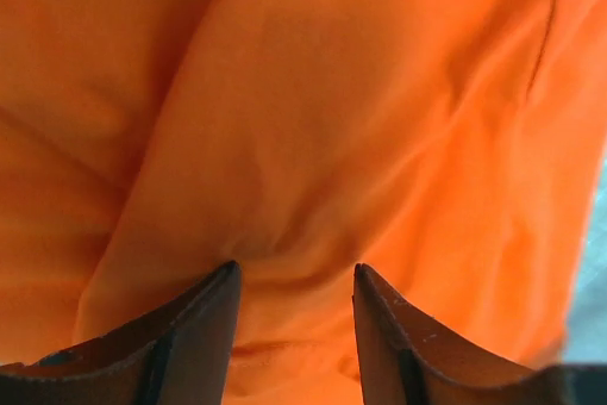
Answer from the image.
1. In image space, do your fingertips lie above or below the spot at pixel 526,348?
Above
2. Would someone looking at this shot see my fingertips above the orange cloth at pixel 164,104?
No
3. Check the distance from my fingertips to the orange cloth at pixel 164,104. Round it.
Around 7 cm
